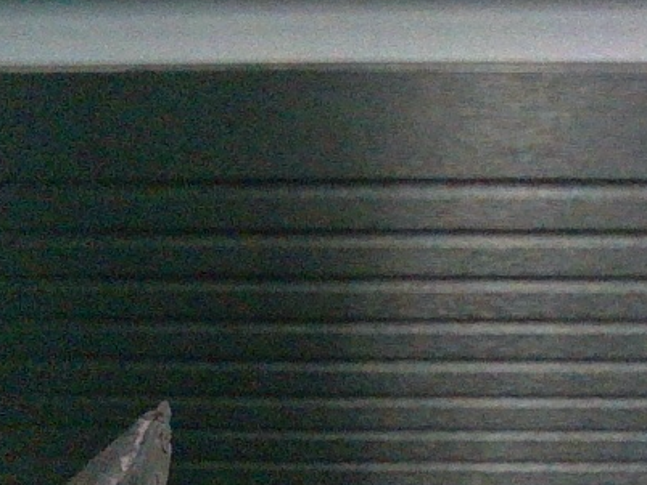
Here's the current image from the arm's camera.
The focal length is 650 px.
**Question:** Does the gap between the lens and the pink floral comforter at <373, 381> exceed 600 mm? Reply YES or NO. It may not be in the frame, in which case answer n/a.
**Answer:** n/a

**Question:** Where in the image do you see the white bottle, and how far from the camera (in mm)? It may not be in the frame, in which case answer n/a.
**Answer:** n/a

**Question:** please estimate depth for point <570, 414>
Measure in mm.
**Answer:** Somewhere near 314 mm.

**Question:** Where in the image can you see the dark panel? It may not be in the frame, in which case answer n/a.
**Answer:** <565, 126>

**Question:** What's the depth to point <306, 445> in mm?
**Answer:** Estimated at 335 mm.

